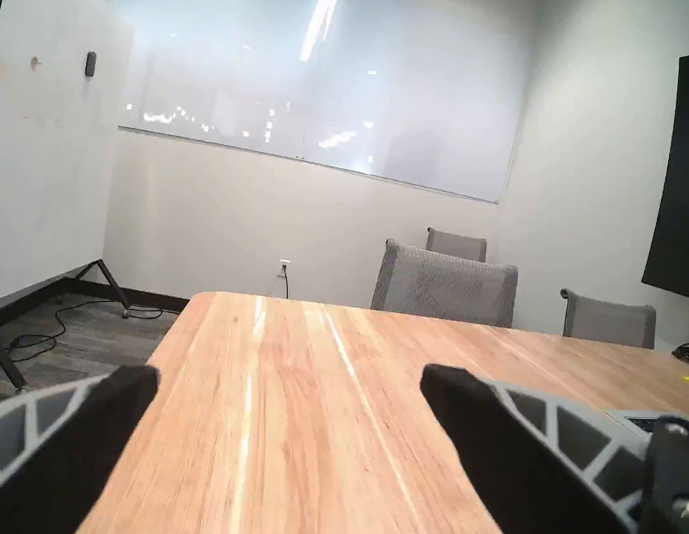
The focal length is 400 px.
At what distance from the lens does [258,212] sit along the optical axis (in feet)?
9.214

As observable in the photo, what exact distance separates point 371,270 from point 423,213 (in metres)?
0.561

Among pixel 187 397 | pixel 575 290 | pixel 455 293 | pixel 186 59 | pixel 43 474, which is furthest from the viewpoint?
pixel 186 59

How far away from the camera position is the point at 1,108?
1.273 meters

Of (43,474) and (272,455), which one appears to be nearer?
(43,474)

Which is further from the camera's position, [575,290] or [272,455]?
[575,290]

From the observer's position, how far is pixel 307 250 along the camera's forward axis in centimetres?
290.8

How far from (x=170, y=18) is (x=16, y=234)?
1.841 metres

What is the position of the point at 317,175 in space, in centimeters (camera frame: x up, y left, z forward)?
(65.1, 17.5, 282.6)

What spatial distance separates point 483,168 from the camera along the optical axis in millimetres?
3004

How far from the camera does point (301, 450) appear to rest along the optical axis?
42.0 cm

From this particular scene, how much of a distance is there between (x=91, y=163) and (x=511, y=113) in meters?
2.879

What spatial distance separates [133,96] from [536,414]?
310.0 cm

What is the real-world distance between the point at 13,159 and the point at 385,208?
7.453 feet

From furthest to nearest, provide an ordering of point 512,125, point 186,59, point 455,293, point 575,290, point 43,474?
point 512,125, point 186,59, point 575,290, point 455,293, point 43,474

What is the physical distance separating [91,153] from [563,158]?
9.246 ft

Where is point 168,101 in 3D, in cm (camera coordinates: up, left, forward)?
(114.3, 118.8, 257.4)

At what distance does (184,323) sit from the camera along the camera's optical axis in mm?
692

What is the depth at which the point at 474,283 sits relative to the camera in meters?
1.365

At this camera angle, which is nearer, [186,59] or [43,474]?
[43,474]

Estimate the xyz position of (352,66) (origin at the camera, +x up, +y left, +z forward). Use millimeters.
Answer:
(1385, -79, 2729)

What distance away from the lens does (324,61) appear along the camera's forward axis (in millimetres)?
2693

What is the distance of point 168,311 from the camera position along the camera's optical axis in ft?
9.286
